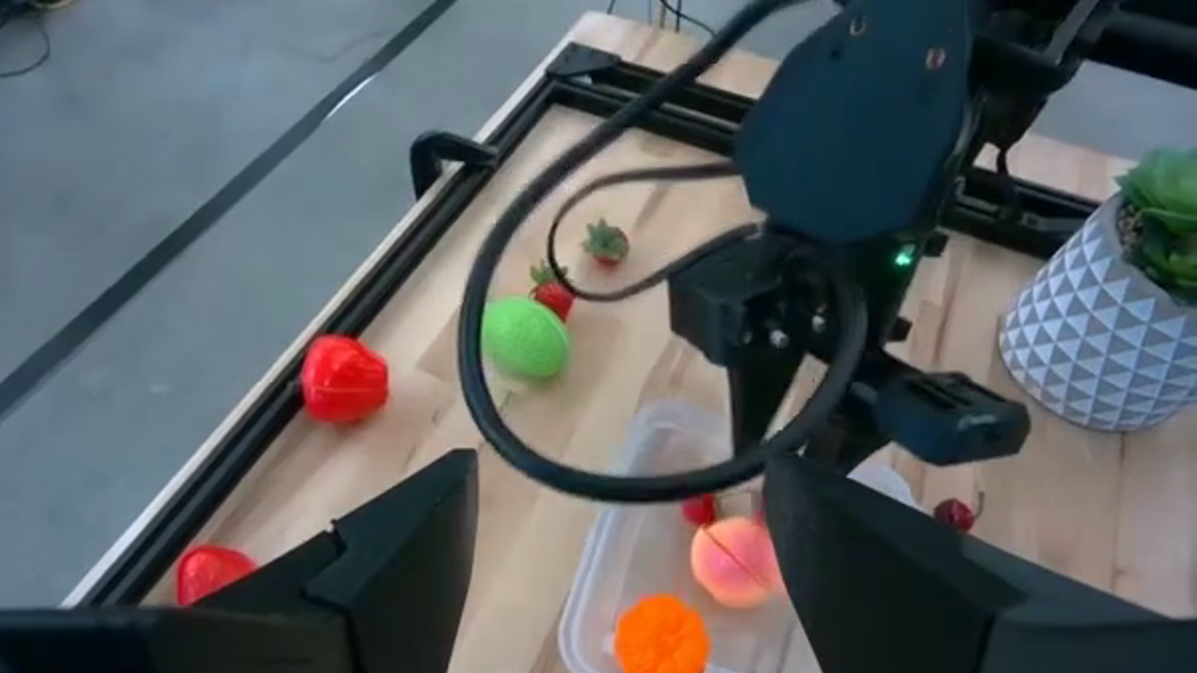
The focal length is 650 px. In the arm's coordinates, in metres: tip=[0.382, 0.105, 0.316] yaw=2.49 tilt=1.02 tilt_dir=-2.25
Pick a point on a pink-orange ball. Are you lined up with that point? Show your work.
Pink-orange ball: at (733, 556)
Going straight down, the gripper lands: below the picture
Gap right in the picture: about 0.095 m
Gap up in the picture: about 0.090 m
Picture right, in the arm's axes = (cos(yaw), sin(yaw)) = (cos(2.49), sin(2.49)) = (-0.795, 0.606)
Picture up, in the arm's axes = (-sin(yaw), cos(yaw)) = (-0.606, -0.795)
Move = gap right * picture right + gap up * picture up = 0.095 * (-0.795, 0.606) + 0.090 * (-0.606, -0.795) = (-0.130, -0.014) m
Target = tip + move = (0.382, 0.105) + (-0.130, -0.014) = (0.252, 0.091) m
Distance to move = sqrt((-0.130)^2 + (-0.014)^2) = 0.131 m
Lined up (within 0.02 m)? 0.131 >= 0.02, so no
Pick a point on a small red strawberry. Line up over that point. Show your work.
Small red strawberry: at (606, 245)
Going straight down, the gripper lands: below the picture
Gap right in the picture: about 0.033 m
Gap up in the picture: about 0.359 m
Picture right, in the arm's axes = (cos(yaw), sin(yaw)) = (cos(2.49), sin(2.49)) = (-0.795, 0.606)
Picture up, in the arm's axes = (-sin(yaw), cos(yaw)) = (-0.606, -0.795)
Move = gap right * picture right + gap up * picture up = 0.033 * (-0.795, 0.606) + 0.359 * (-0.606, -0.795) = (-0.244, -0.265) m
Target = tip + move = (0.382, 0.105) + (-0.244, -0.265) = (0.138, -0.160) m
Distance to move = sqrt((-0.244)^2 + (-0.265)^2) = 0.360 m
Lined up to begin with (within 0.02 m)? 0.360 >= 0.02, so no
